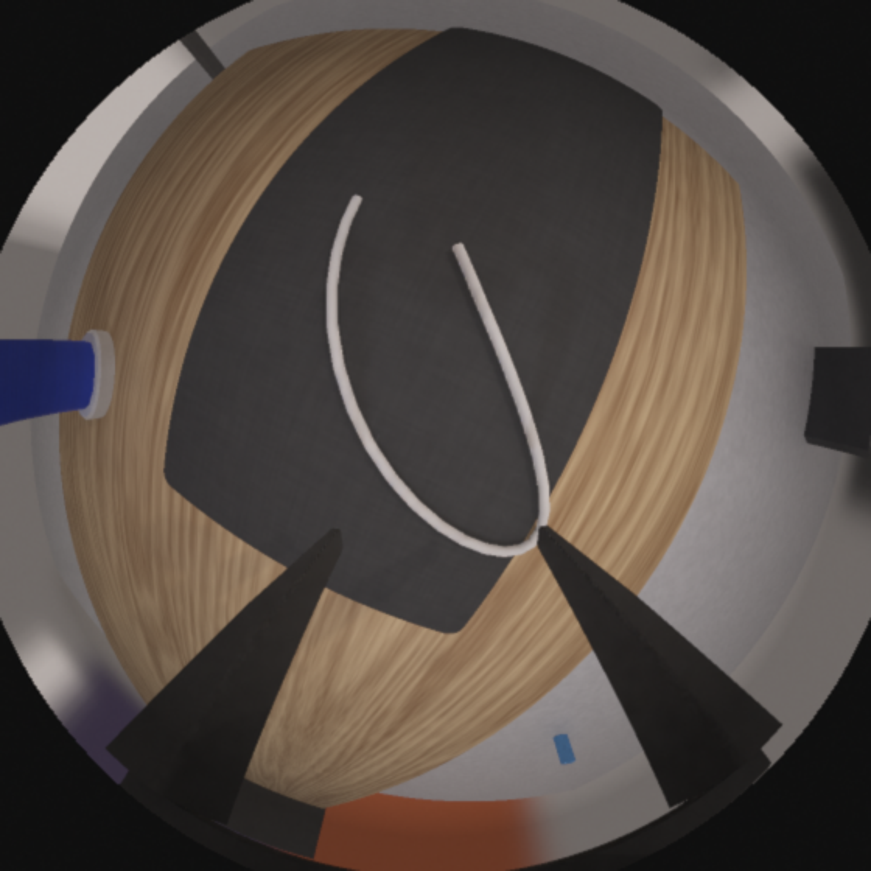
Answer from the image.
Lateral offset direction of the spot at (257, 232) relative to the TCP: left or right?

left

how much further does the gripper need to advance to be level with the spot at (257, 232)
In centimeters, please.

about 5.4 cm

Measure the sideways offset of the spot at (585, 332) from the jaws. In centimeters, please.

right 8.5 cm

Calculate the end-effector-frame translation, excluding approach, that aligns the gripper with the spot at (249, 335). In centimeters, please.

left 11.6 cm, up 9.6 cm

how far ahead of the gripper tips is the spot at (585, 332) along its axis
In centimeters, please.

about 5.0 cm

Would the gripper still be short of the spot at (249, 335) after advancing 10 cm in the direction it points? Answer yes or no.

no

